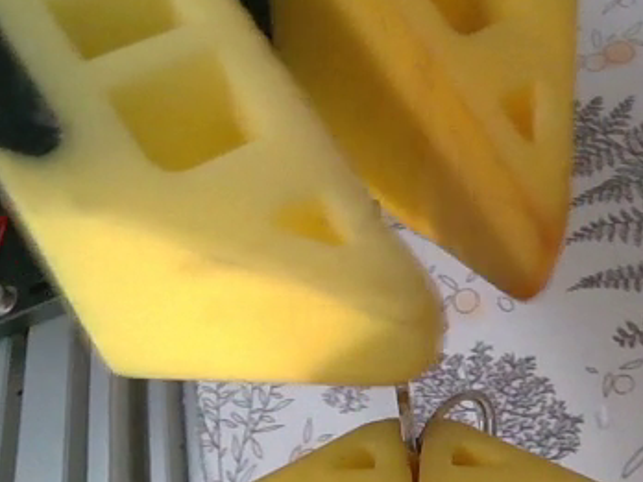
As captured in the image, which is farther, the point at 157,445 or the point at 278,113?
the point at 157,445

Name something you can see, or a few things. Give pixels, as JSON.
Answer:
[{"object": "metal ring", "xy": [453, 410]}]

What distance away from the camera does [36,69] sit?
0.204ft

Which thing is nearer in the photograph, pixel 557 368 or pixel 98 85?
pixel 98 85

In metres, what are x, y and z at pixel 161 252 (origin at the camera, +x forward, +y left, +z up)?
(0.060, 0.013, -0.001)

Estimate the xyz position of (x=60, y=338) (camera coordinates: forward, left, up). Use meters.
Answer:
(0.307, 0.104, -0.039)

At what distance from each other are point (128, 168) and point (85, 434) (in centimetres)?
24.0

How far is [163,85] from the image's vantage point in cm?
6.5

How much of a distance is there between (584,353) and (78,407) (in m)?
0.186

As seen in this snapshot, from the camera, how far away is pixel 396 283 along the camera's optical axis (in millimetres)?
61

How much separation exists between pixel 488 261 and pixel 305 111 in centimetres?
2.9

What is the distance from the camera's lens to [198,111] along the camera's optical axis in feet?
0.223

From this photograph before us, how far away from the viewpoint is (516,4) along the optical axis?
0.077 meters

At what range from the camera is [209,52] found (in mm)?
66

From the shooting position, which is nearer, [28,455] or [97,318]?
[97,318]

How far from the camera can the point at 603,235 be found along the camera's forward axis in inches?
9.22

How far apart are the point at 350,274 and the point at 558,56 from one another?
3.4cm

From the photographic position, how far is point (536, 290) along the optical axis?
7.7 cm
